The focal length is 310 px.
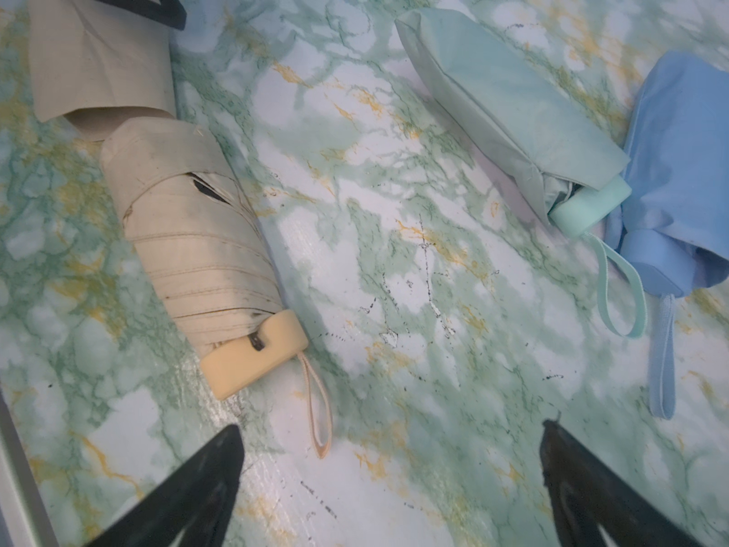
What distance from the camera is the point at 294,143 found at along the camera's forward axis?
0.765 ft

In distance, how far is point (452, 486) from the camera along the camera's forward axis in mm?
183

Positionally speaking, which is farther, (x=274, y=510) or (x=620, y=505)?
(x=274, y=510)

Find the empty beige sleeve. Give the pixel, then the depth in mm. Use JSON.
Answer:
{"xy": [99, 71], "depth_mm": 205}

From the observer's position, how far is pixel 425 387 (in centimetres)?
19.6

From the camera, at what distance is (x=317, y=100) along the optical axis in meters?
0.24

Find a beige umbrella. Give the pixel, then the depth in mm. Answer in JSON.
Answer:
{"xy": [199, 247], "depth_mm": 166}

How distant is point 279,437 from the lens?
0.19 meters

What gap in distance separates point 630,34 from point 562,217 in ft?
0.79

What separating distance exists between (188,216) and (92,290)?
0.09m

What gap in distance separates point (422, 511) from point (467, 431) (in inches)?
1.96

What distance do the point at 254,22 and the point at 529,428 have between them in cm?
35.7

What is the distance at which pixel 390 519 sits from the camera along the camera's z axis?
17.8cm

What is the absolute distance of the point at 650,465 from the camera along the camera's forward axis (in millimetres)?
190

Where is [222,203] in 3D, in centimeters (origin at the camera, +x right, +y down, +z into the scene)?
(-8.1, -3.8, 18.2)

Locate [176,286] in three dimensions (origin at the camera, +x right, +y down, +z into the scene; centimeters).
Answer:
(-9.7, 0.6, 16.5)

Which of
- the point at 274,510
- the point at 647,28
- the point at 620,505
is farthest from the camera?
the point at 647,28

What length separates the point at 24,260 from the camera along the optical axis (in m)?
0.21

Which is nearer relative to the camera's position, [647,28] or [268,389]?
[268,389]
